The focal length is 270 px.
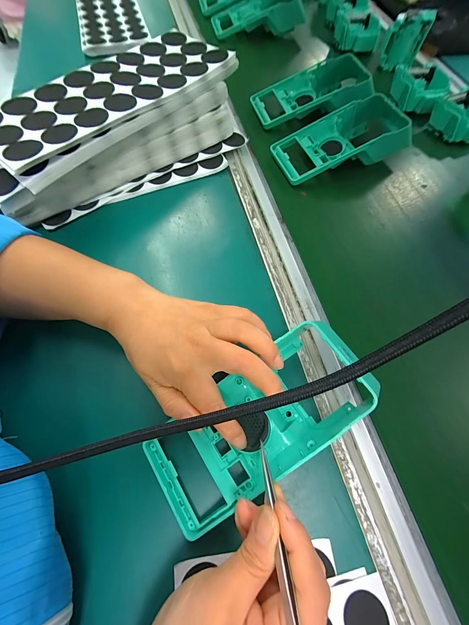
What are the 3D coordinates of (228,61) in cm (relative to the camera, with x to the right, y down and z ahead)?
(-0.7, -31.2, 33.5)

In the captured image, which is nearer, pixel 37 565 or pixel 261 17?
pixel 37 565

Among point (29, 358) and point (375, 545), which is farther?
point (29, 358)

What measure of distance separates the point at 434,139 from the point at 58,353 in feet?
1.998

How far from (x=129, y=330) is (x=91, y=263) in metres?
0.077

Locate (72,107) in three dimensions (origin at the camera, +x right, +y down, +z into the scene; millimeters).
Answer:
(-176, -223, 292)

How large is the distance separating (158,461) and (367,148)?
432 millimetres

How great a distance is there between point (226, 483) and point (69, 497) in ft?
0.448

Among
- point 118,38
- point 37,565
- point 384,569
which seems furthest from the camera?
point 118,38

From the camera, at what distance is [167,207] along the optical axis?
1.156ft

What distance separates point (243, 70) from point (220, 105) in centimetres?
31.1

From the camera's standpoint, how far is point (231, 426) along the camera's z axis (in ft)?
0.671

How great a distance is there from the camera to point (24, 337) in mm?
263

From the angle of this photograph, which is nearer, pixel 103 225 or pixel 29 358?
pixel 29 358

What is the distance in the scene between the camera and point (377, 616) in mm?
180

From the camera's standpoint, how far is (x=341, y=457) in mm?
227

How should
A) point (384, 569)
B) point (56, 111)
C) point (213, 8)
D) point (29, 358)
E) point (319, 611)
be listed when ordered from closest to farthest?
point (319, 611) → point (384, 569) → point (29, 358) → point (56, 111) → point (213, 8)

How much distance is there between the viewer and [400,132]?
1.137 ft

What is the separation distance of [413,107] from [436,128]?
57 millimetres

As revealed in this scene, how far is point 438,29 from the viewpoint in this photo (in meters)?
0.551

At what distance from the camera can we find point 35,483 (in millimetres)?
168

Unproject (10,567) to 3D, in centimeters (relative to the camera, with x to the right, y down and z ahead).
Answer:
(-11.7, 13.3, 14.0)

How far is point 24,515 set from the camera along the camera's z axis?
15.6 centimetres
